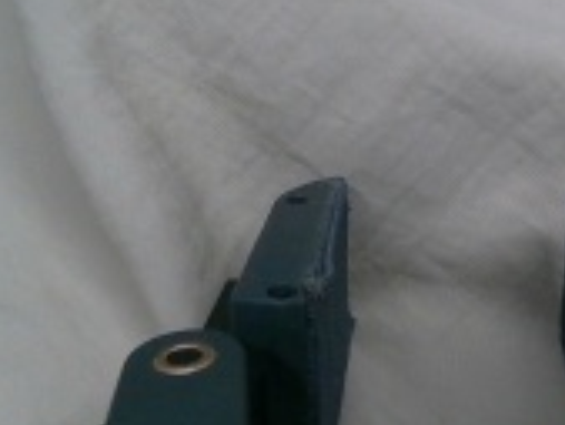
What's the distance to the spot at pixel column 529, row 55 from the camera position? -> 10.9 cm
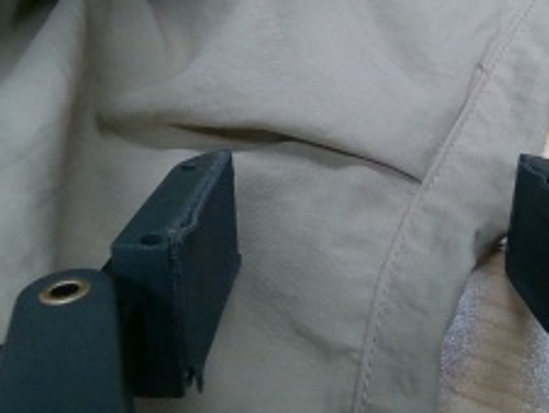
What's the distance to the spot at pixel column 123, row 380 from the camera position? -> 5.5 cm
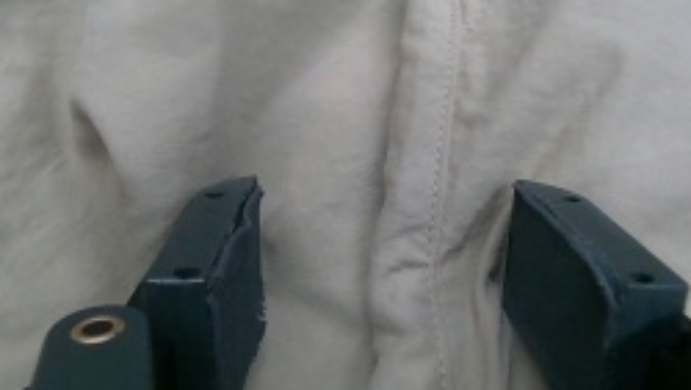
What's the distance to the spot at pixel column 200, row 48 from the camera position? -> 10.5 cm
